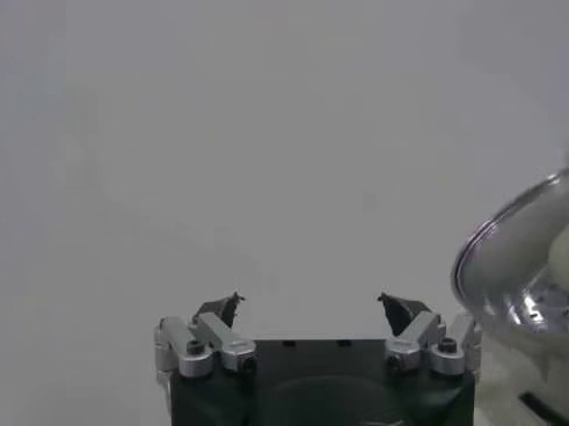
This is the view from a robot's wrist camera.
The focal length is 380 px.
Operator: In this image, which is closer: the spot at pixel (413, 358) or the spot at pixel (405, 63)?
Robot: spot at pixel (413, 358)
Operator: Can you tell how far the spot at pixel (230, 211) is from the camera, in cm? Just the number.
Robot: 54.1
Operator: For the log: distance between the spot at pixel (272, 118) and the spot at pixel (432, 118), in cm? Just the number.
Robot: 23.8
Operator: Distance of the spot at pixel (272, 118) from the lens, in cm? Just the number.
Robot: 54.3
